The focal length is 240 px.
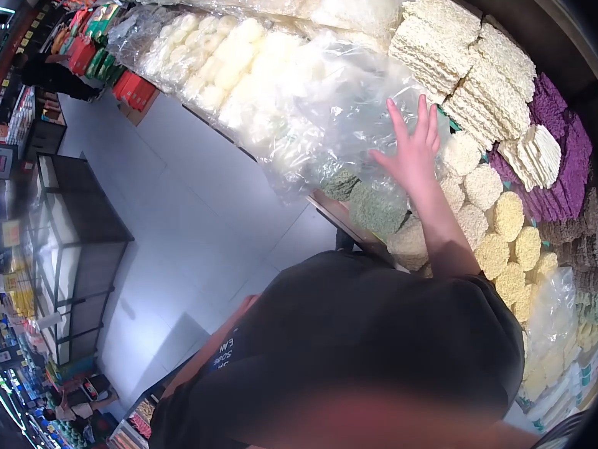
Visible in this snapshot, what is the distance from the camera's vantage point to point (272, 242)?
4.937ft

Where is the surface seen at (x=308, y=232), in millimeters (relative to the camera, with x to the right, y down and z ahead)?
(58, 49, 1439)

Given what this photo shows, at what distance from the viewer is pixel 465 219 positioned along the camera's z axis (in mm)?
453

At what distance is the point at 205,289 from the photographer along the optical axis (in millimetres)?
1586

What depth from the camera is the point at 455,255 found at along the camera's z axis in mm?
363

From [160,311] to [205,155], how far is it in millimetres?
1383

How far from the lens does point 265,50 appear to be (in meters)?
0.564

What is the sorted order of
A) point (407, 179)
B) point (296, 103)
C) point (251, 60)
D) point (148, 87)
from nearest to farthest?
point (407, 179) → point (296, 103) → point (251, 60) → point (148, 87)

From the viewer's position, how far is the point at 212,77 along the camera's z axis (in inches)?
24.69

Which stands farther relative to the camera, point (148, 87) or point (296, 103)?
point (148, 87)

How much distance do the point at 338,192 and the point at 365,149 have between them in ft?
0.470

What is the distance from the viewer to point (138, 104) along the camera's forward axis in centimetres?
146.8

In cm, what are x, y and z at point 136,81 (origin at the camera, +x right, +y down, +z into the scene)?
(-136.4, -124.5, 138.0)

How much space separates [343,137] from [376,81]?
0.147m

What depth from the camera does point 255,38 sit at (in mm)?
564

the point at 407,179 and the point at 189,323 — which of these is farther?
the point at 189,323

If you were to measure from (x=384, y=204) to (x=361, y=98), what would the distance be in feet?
0.758

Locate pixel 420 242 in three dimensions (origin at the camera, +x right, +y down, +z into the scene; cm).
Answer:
(29.0, 4.1, 50.6)

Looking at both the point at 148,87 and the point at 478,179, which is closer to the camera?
the point at 478,179

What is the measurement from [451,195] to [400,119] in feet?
0.776

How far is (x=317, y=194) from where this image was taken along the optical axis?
81.9cm

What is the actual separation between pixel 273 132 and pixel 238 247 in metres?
1.125

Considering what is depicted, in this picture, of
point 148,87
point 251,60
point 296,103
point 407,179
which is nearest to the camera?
point 407,179
